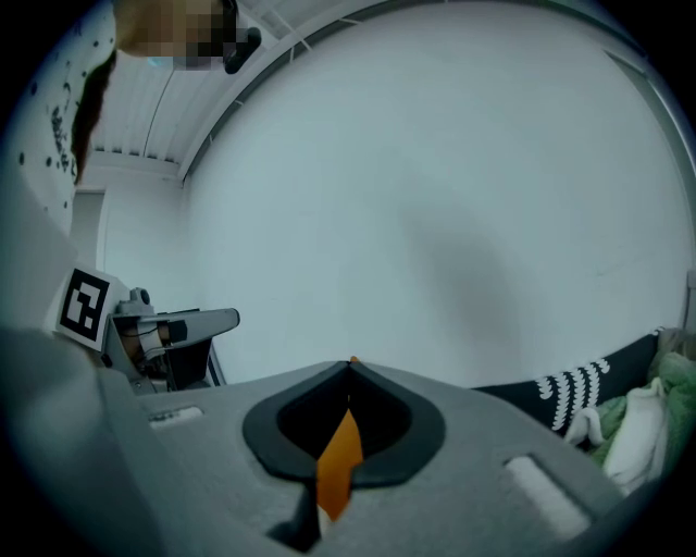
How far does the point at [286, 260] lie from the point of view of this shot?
25.9in
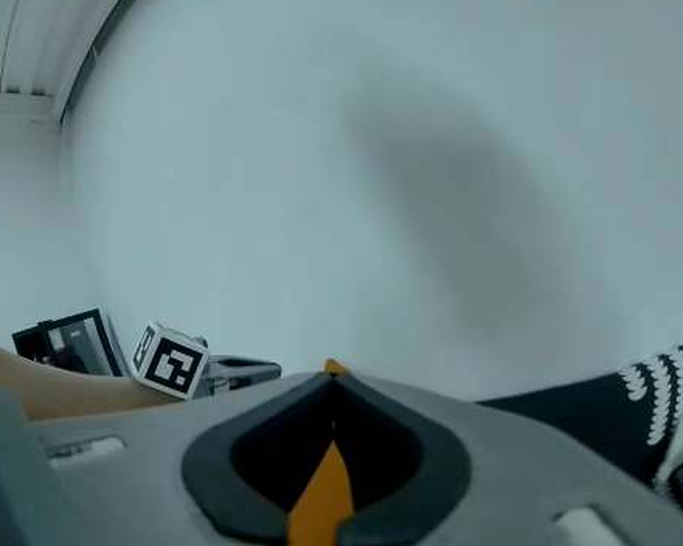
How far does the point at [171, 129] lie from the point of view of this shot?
21.7in
